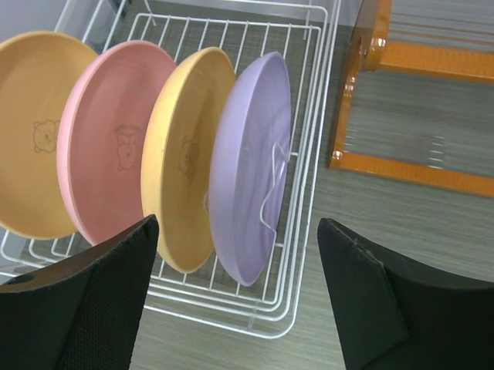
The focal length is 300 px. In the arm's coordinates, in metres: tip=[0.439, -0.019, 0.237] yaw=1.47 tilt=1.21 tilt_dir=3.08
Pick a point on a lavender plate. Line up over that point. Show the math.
Lavender plate: at (235, 239)
Where the gripper would land: (256, 252)
Error right in the picture ≈ -0.009 m
Error up in the picture ≈ 0.001 m
Picture right, in the arm's axes = (cos(yaw), sin(yaw)) = (cos(1.47), sin(1.47)) = (0.101, 0.995)
Picture up, in the arm's axes = (-sin(yaw), cos(yaw)) = (-0.995, 0.101)
Move = error right * picture right + error up * picture up = -0.009 * (0.101, 0.995) + 0.001 * (-0.995, 0.101) = (-0.002, -0.009) m
Target = tip + move = (0.439, -0.019) + (-0.002, -0.009) = (0.437, -0.028) m
Length of the move = sqrt((-0.002)^2 + (-0.009)^2) = 0.009 m
Lined up before moving (within 0.02 m)? 0.009 < 0.02, so yes
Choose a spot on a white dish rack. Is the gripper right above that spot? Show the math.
White dish rack: at (204, 296)
Where the gripper would land: (256, 252)
Error right in the picture ≈ -0.066 m
Error up in the picture ≈ -0.038 m
Picture right, in the arm's axes = (cos(yaw), sin(yaw)) = (cos(1.47), sin(1.47)) = (0.101, 0.995)
Picture up, in the arm's axes = (-sin(yaw), cos(yaw)) = (-0.995, 0.101)
Move = error right * picture right + error up * picture up = -0.066 * (0.101, 0.995) + (-0.038) * (-0.995, 0.101) = (0.031, -0.070) m
Target = tip + move = (0.439, -0.019) + (0.031, -0.070) = (0.470, -0.089) m
Length of the move = sqrt(0.031^2 + (-0.070)^2) = 0.077 m
Lined up (within 0.02 m)? 0.077 >= 0.02, so no
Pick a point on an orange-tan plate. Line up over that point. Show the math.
Orange-tan plate: at (42, 63)
Where the gripper would land: (256, 252)
Error right in the picture ≈ -0.188 m
Error up in the picture ≈ 0.165 m
Picture right, in the arm's axes = (cos(yaw), sin(yaw)) = (cos(1.47), sin(1.47)) = (0.101, 0.995)
Picture up, in the arm's axes = (-sin(yaw), cos(yaw)) = (-0.995, 0.101)
Move = error right * picture right + error up * picture up = -0.188 * (0.101, 0.995) + 0.165 * (-0.995, 0.101) = (-0.183, -0.170) m
Target = tip + move = (0.439, -0.019) + (-0.183, -0.170) = (0.256, -0.189) m
Length of the move = sqrt((-0.183)^2 + (-0.170)^2) = 0.250 m
Lined up before moving (within 0.02 m)? 0.250 >= 0.02, so no
